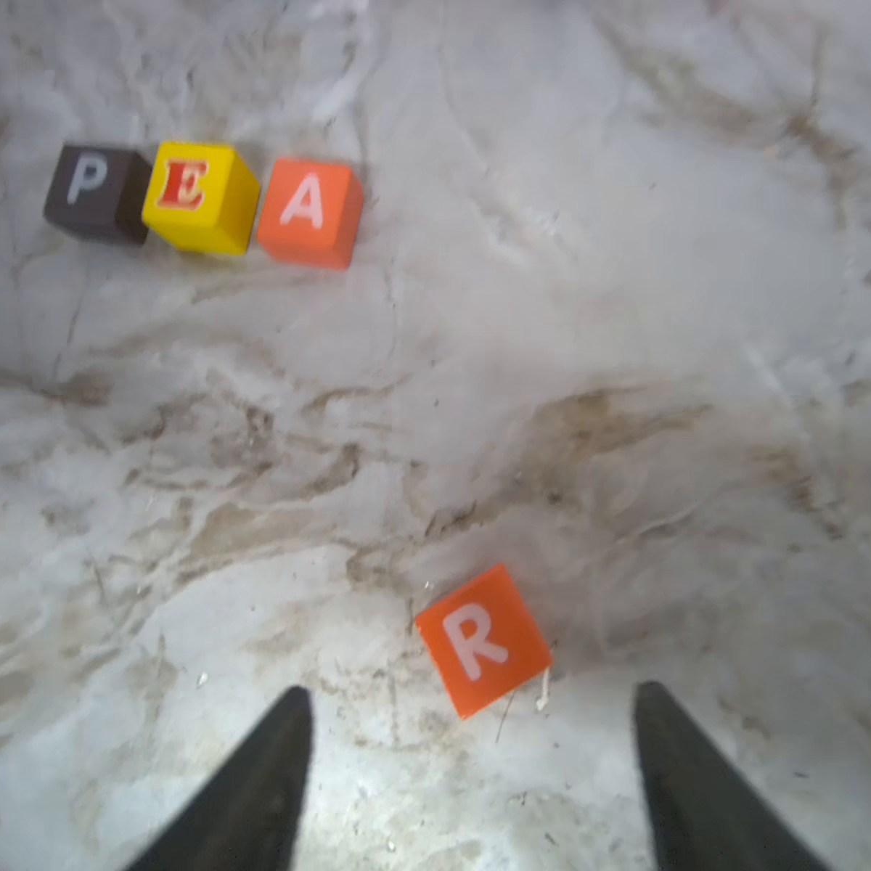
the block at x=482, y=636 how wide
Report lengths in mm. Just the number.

31

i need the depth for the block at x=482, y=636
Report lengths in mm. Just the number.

140

